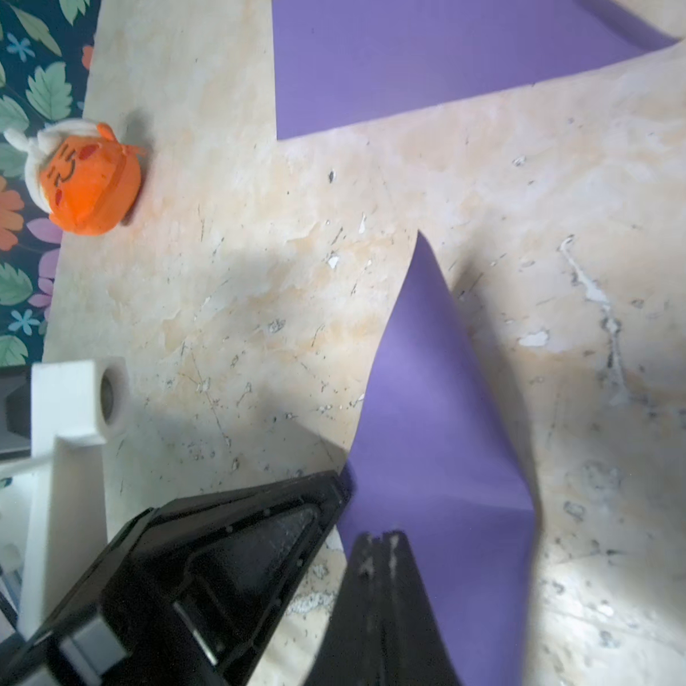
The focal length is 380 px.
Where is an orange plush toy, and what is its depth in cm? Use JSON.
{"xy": [83, 175], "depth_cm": 32.0}
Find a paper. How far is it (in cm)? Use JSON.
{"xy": [434, 470], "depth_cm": 15.5}
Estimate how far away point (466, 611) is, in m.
0.143
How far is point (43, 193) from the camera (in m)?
0.339
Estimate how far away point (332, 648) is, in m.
0.061
